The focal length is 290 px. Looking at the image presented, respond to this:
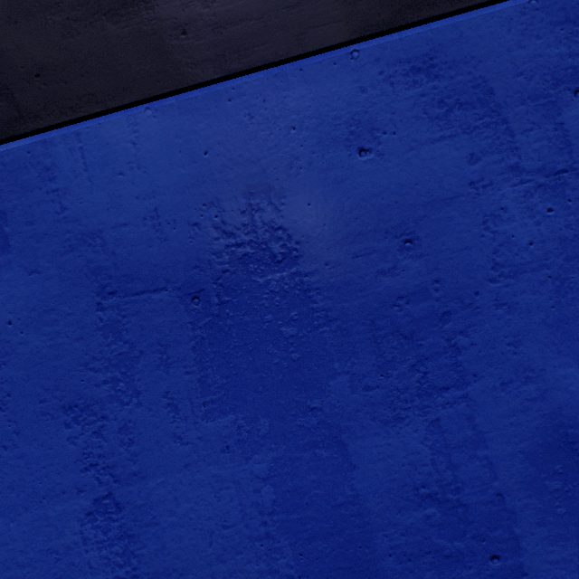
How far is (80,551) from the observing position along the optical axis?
1.39 m

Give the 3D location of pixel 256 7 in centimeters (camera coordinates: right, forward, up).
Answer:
(-16, 141, 137)

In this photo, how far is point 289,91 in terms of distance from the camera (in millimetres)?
1400

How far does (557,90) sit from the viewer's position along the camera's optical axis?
137 centimetres

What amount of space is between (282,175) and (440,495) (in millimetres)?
1681

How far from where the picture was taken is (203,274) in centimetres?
140

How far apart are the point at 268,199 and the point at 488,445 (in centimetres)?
155

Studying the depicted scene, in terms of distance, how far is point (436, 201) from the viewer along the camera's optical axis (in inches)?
54.1

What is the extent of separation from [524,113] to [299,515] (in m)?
2.17

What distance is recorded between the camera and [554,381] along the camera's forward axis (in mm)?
1345

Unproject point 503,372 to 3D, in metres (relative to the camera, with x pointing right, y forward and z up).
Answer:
(1.00, 1.35, -0.39)

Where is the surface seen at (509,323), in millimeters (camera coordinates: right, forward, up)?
(1031, 1354, -159)

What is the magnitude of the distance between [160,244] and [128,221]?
0.64 feet

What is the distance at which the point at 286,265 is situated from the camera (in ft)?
4.55

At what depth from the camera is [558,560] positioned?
1.33m

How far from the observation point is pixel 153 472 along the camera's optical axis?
1.39 meters

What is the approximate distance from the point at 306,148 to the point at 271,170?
195mm

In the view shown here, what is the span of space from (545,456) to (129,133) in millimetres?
2497
